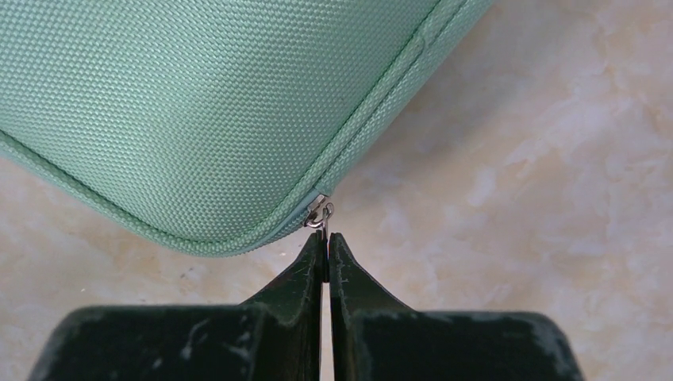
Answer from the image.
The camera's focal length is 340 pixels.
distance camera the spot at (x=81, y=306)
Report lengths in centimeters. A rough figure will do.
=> roughly 24 centimeters
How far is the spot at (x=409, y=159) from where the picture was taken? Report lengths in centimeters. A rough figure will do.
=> roughly 20 centimeters
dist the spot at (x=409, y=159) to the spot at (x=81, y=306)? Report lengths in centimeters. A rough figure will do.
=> roughly 25 centimeters
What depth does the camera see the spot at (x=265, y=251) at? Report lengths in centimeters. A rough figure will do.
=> roughly 22 centimeters
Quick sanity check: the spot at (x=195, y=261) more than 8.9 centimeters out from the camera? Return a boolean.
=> true
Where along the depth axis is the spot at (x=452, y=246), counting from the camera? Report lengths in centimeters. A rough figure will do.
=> roughly 22 centimeters
